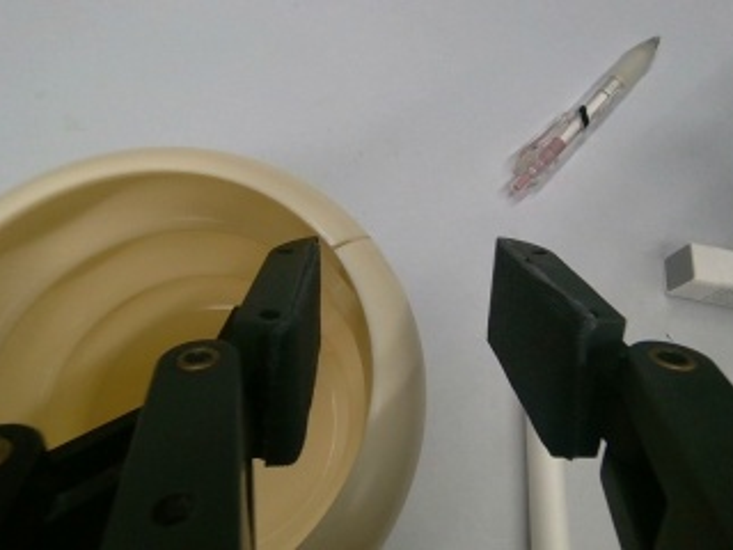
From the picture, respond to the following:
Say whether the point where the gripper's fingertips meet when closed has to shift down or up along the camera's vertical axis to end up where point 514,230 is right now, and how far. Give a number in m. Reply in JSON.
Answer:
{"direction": "up", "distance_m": 0.022}

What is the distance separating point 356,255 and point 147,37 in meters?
0.196

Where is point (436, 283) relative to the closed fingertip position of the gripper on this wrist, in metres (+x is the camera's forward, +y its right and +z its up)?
(0.096, 0.018, -0.001)

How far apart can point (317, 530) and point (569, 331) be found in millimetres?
52

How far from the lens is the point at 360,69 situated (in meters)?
0.244

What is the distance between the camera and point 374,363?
0.091m

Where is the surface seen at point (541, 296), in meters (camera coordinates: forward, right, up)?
(0.086, 0.031, -0.004)

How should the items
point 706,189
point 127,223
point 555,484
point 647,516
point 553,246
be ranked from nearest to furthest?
point 647,516 → point 127,223 → point 555,484 → point 553,246 → point 706,189

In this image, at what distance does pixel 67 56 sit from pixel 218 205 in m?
0.166

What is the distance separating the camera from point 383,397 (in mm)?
90

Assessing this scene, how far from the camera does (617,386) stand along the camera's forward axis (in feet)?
0.245

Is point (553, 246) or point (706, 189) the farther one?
point (706, 189)

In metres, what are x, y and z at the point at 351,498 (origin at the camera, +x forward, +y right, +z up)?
(0.083, -0.002, -0.038)

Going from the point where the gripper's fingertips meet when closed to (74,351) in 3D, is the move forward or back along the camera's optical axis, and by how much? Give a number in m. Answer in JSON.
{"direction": "forward", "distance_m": 0.034}

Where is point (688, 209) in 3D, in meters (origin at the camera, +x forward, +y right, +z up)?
(0.244, 0.161, 0.033)

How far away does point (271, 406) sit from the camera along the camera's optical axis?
7.6 centimetres

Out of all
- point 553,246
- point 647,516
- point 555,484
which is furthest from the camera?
point 553,246

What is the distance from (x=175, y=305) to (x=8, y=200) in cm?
7.7

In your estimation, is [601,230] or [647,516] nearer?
[647,516]

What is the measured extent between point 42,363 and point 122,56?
0.157m

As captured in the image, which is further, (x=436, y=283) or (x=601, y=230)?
(x=601, y=230)

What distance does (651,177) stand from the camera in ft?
0.814

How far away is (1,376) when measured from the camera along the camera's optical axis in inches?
4.60

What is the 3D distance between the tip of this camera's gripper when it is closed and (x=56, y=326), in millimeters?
96

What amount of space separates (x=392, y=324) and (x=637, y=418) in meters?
0.045

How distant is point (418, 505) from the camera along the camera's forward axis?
6.88 inches

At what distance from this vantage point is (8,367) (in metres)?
0.118
